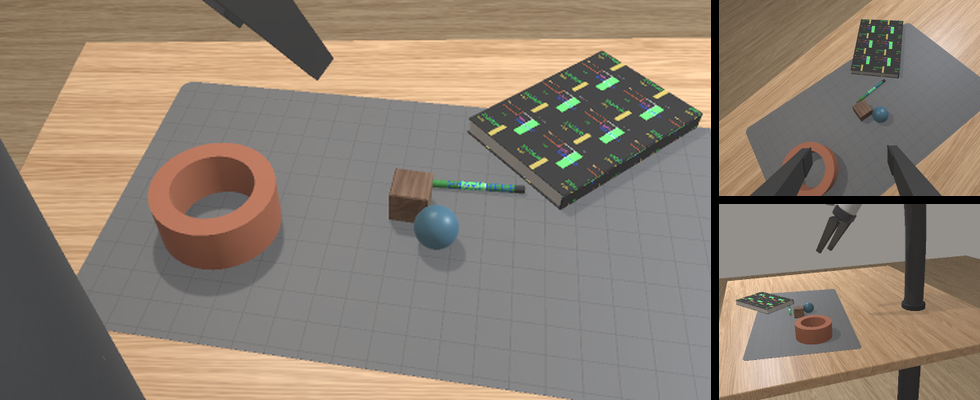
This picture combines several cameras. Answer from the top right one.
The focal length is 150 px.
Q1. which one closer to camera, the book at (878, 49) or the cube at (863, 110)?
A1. the cube

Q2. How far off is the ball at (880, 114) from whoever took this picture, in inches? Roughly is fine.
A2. approx. 14 inches

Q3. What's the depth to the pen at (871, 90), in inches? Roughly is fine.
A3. approx. 16 inches

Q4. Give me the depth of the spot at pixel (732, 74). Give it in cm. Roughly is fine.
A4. approx. 172 centimeters

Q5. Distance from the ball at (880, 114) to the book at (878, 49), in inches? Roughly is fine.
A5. approx. 8 inches

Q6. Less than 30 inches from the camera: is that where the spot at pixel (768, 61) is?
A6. no

